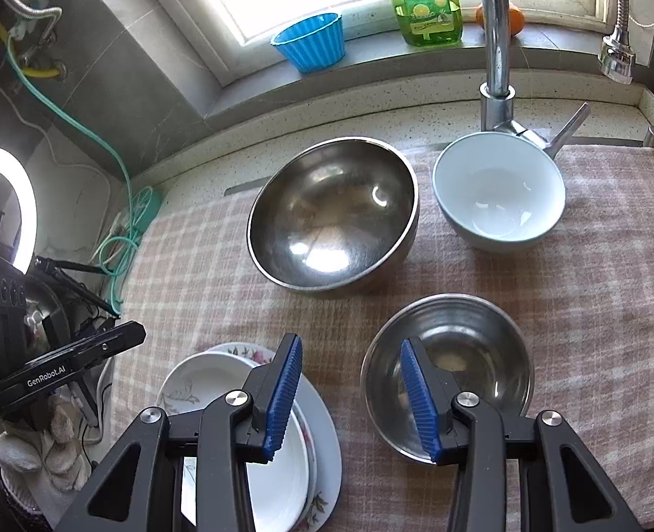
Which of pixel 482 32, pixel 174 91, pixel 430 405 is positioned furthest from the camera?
pixel 174 91

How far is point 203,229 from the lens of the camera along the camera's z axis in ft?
1.28

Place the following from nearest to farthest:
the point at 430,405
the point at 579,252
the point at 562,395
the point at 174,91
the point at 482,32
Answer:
the point at 430,405 → the point at 562,395 → the point at 579,252 → the point at 482,32 → the point at 174,91

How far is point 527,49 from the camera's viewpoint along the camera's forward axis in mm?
250

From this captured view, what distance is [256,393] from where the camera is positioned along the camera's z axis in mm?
82

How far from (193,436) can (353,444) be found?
18.3cm

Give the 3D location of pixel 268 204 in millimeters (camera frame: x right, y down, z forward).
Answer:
(-54, -56, 262)

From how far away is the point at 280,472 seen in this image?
20.6cm

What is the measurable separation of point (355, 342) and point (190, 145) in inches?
19.61

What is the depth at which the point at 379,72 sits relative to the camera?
349 mm

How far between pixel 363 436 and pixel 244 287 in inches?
7.73

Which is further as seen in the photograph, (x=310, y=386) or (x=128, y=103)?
(x=128, y=103)

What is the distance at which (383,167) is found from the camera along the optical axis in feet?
0.76

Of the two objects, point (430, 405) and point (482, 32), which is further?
point (482, 32)

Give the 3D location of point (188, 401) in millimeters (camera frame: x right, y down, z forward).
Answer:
(-140, 133, 248)

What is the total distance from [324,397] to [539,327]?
7.48 inches

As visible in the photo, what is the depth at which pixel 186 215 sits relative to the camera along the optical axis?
1.410 feet

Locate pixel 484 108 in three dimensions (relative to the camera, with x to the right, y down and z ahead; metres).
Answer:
(0.153, -0.158, 0.231)

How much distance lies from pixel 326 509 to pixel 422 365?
0.18 m

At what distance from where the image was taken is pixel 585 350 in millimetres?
163

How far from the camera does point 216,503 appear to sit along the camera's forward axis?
1.61 inches

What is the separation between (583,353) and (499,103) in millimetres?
237
